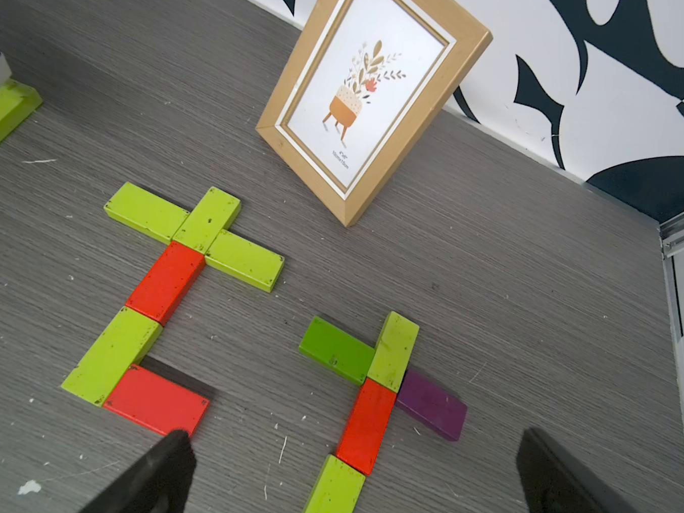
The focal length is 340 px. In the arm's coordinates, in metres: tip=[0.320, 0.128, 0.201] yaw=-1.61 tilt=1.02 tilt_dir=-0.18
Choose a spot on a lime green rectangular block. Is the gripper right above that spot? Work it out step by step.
Lime green rectangular block: at (334, 474)
Going straight down, the gripper lands at: (306, 460)
Gap right in the image ≈ 0.019 m
Gap up in the image ≈ -0.008 m
Image right, in the arm's axes = (cos(yaw), sin(yaw)) = (cos(-1.61), sin(-1.61)) = (-0.039, -0.999)
Image up, in the arm's axes = (-sin(yaw), cos(yaw)) = (0.999, -0.039)
Move = gap right × image right + gap up × image up = 0.019 × (-0.039, -0.999) + (-0.008) × (0.999, -0.039) = (-0.009, -0.019) m
New position = tip + move = (0.320, 0.128) + (-0.009, -0.019) = (0.311, 0.109) m
Distance to move = √((-0.009)² + (-0.019)²) = 0.021 m
Lined up (within 0.02 m)? 0.021 ≥ 0.02, so no
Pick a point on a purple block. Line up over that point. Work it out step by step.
Purple block: at (425, 401)
Going straight down, the gripper lands at: (306, 460)
Gap right in the image ≈ 0.092 m
Gap up in the image ≈ 0.041 m
Image right, in the arm's axes = (cos(yaw), sin(yaw)) = (cos(-1.61), sin(-1.61)) = (-0.039, -0.999)
Image up, in the arm's axes = (-sin(yaw), cos(yaw)) = (0.999, -0.039)
Move = gap right × image right + gap up × image up = 0.092 × (-0.039, -0.999) + 0.041 × (0.999, -0.039) = (0.037, -0.094) m
New position = tip + move = (0.320, 0.128) + (0.037, -0.094) = (0.357, 0.034) m
Distance to move = √(0.037² + (-0.094)²) = 0.101 m
Already lined up (within 0.02 m)? 0.101 ≥ 0.02, so no
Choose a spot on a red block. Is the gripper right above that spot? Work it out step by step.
Red block: at (155, 297)
Going straight down, the gripper lands at: (306, 460)
Gap right in the image ≈ -0.126 m
Gap up in the image ≈ 0.098 m
Image right, in the arm's axes = (cos(yaw), sin(yaw)) = (cos(-1.61), sin(-1.61)) = (-0.039, -0.999)
Image up, in the arm's axes = (-sin(yaw), cos(yaw)) = (0.999, -0.039)
Move = gap right × image right + gap up × image up = -0.126 × (-0.039, -0.999) + 0.098 × (0.999, -0.039) = (0.103, 0.122) m
New position = tip + move = (0.320, 0.128) + (0.103, 0.122) = (0.423, 0.250) m
Distance to move = √(0.103² + 0.122²) = 0.160 m
Lined up (within 0.02 m)? 0.160 ≥ 0.02, so no
